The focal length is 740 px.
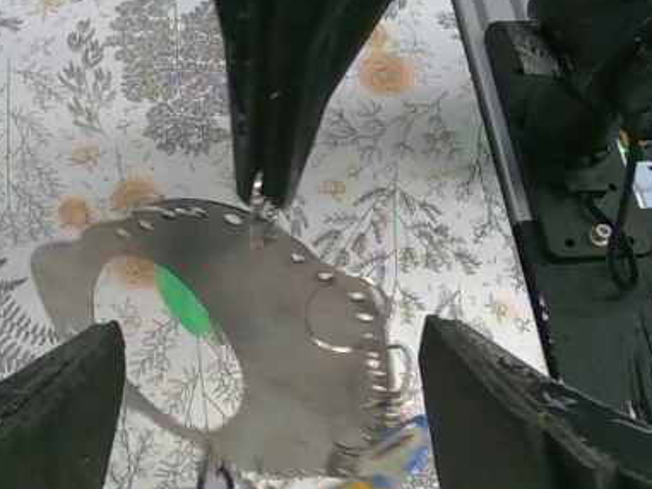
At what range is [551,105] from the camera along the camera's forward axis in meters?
0.477

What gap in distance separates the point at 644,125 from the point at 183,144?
0.958 feet

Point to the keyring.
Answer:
[305, 339]

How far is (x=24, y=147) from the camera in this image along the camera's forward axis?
478 millimetres

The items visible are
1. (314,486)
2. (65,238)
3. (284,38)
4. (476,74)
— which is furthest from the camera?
(476,74)

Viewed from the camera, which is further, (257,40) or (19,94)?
(19,94)

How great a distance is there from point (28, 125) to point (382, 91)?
24.8cm

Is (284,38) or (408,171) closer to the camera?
(284,38)

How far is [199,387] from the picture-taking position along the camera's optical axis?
1.356 ft

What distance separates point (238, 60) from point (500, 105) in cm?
41.8

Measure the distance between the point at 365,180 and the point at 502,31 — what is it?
0.555 feet

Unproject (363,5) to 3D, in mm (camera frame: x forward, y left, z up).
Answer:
(174, -9, 56)

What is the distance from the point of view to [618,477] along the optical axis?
0.233 feet

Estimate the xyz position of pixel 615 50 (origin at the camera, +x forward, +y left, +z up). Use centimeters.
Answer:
(39.6, -15.2, 10.2)

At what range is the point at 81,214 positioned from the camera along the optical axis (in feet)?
1.510

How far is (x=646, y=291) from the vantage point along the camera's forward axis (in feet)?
1.550

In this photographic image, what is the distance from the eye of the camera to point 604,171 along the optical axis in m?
0.503

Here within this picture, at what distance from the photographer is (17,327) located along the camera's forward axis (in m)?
0.420
